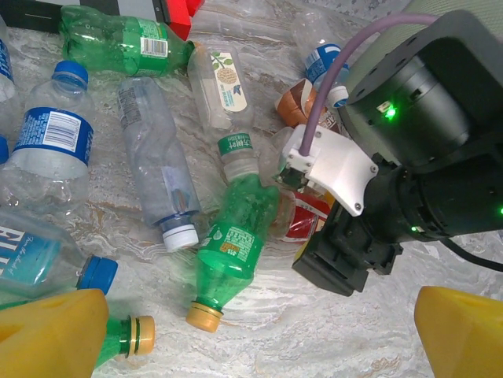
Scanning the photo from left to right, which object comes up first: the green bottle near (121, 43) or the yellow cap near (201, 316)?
The green bottle.
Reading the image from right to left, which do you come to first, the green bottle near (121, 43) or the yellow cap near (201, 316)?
The yellow cap.
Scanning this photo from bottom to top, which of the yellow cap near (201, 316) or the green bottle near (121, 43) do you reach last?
The green bottle.
